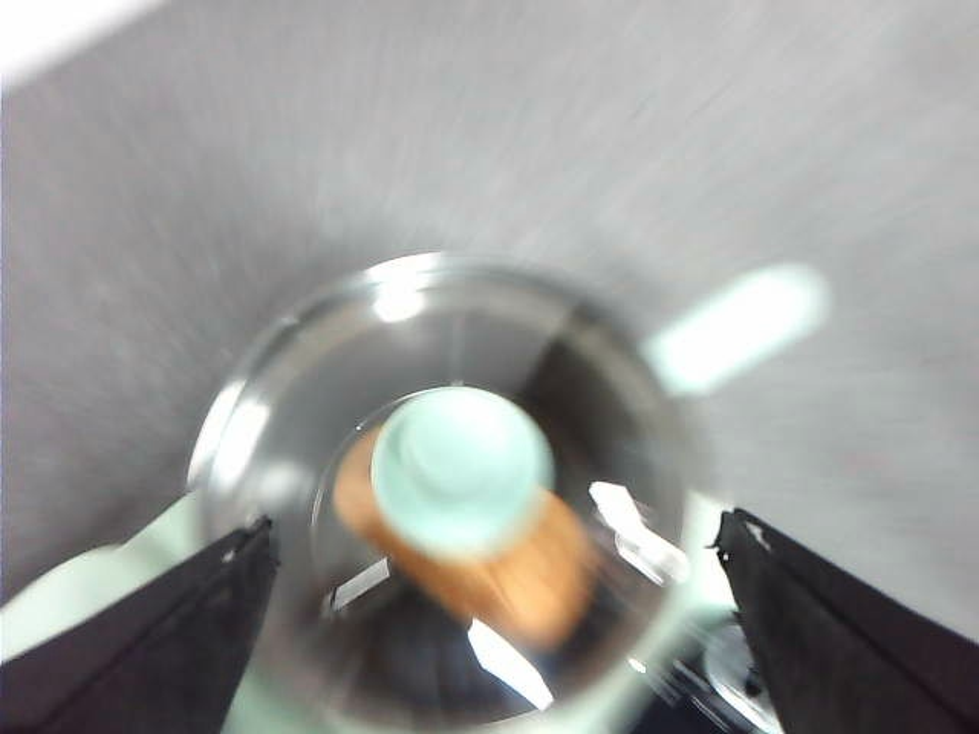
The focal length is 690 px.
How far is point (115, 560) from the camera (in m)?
0.255
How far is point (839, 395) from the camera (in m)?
0.390
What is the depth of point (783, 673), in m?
0.101
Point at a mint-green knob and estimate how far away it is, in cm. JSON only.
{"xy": [461, 465], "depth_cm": 17.4}
